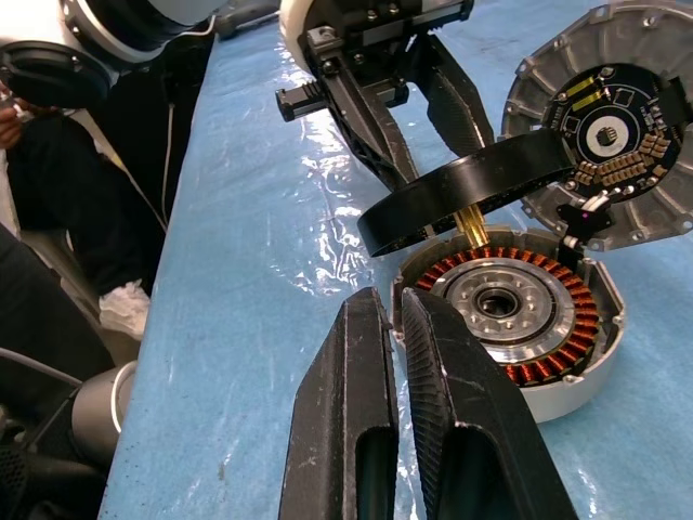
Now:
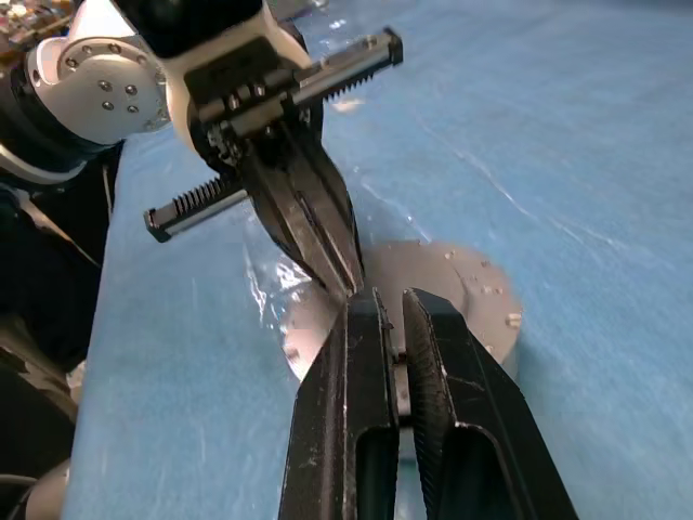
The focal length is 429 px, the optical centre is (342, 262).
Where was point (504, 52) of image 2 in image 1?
hidden
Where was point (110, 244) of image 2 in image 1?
[185, 174]
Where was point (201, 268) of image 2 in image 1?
[278, 210]
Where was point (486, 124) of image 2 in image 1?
hidden
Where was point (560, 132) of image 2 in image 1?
hidden
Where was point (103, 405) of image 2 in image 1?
[172, 320]
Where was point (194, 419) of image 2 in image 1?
[264, 349]
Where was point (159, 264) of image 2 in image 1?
[234, 201]
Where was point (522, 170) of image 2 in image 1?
hidden
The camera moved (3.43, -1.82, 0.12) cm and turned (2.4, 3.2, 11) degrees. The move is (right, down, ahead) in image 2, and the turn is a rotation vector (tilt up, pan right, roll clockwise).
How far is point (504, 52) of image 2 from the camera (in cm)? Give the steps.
Match in image 1: hidden, so can't triangulate
Depth by eye ≈ 42.0 cm
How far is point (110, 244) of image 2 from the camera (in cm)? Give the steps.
Match in image 1: (185, 174)
Lens distortion: small
Corrected for the turn = (185, 174) rotated by (-2.4, -3.2, -11) degrees = (146, 225)
Shift in x = 146 - 110 = 36 px
Pixels from centre = 146 - 342 = -196 px
Depth = (focal length · move right - pixels from centre · move ahead) / shift = (429 · 3.43 - (-196) · 0.12) / 36 = (1471.47 - (-23.52)) / 36 = 1494.99 / 36 = 41.5 cm
